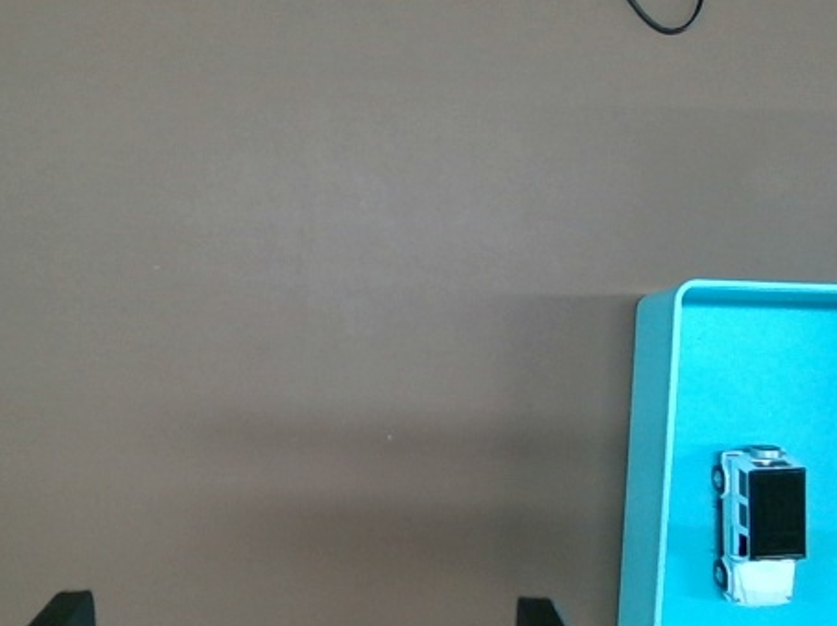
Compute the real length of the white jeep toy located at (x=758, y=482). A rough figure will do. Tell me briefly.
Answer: The longest side of the white jeep toy located at (x=758, y=482) is approximately 127 mm.
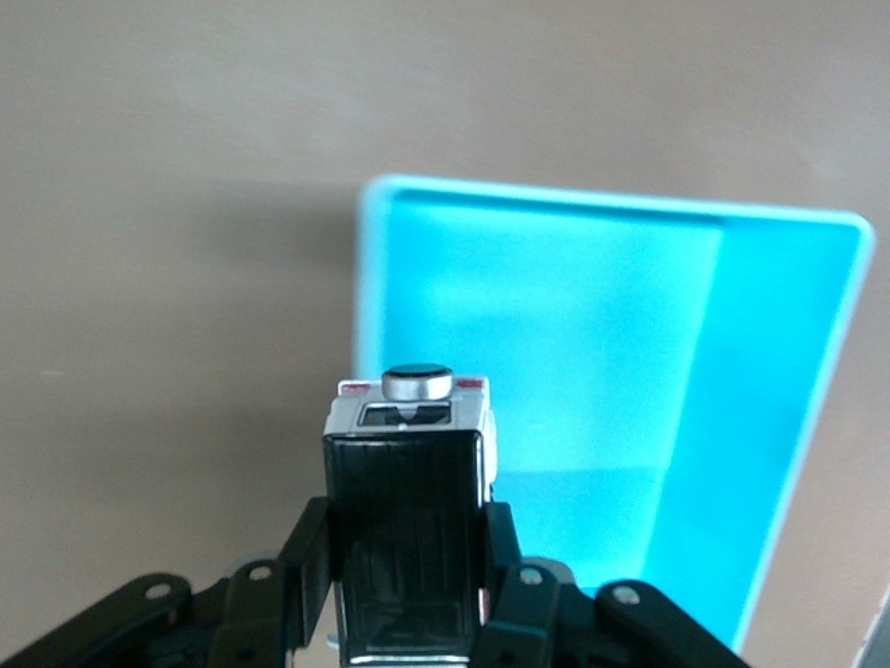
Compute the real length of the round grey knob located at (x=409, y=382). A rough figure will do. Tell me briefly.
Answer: The longest side of the round grey knob located at (x=409, y=382) is approximately 22 mm.
